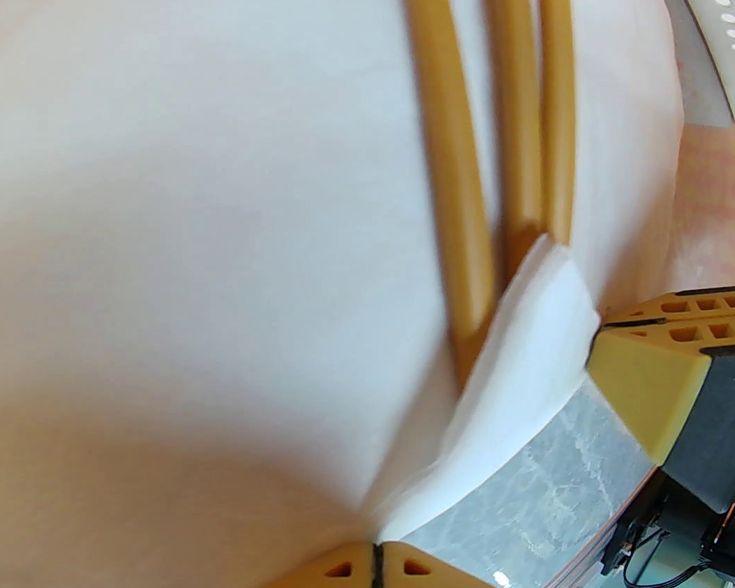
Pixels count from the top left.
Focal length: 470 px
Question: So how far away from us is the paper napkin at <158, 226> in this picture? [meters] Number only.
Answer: 0.050

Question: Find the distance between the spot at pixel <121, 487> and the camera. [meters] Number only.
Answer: 0.053

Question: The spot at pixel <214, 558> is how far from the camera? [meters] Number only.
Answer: 0.065

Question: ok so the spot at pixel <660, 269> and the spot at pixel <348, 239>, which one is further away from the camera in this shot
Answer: spot at pixel <660, 269>

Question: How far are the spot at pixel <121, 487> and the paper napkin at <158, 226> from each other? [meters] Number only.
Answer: 0.035

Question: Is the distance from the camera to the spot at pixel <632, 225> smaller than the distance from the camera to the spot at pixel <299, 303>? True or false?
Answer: false

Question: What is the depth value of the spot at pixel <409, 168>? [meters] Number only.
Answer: 0.070

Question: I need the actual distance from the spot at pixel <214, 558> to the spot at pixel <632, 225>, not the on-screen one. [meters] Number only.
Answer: 0.139

